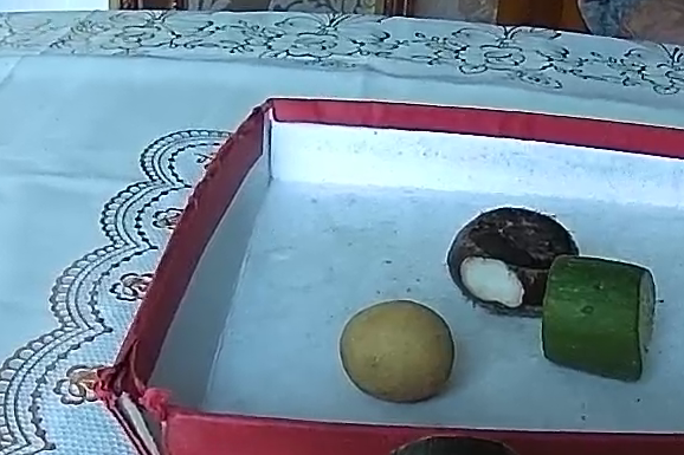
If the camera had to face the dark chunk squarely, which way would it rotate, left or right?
right
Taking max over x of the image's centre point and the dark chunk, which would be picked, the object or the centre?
the object
